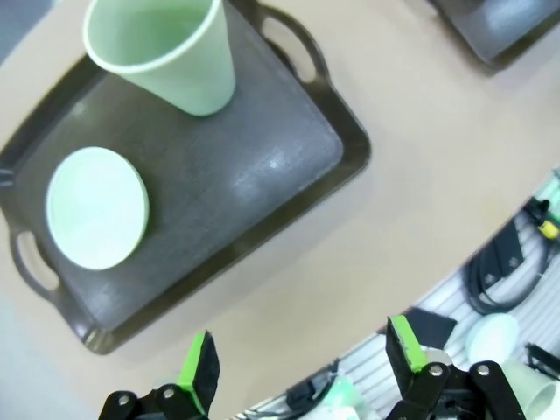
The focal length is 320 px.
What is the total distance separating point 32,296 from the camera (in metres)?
0.296

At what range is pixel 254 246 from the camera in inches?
12.18

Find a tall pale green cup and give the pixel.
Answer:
(167, 52)

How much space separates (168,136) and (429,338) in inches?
19.62

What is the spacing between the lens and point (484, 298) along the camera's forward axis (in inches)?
18.58

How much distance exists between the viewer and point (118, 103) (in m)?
0.286

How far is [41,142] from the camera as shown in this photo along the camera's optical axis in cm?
28.0

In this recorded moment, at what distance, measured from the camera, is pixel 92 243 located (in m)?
0.263

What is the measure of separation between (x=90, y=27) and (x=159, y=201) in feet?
0.631

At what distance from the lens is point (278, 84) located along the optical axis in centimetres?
30.1

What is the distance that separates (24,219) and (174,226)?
0.624 feet

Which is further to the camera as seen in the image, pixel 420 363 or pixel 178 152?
pixel 178 152

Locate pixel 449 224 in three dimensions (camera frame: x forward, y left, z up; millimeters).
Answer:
(313, -192, -8)

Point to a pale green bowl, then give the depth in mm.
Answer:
[97, 207], 267 mm

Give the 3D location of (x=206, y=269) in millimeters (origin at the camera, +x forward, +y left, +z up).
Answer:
(306, 66, -53)

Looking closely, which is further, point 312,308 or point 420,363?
point 312,308

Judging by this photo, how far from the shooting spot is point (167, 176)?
0.303 meters

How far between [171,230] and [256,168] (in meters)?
0.105

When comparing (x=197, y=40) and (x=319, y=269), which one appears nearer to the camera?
(x=197, y=40)
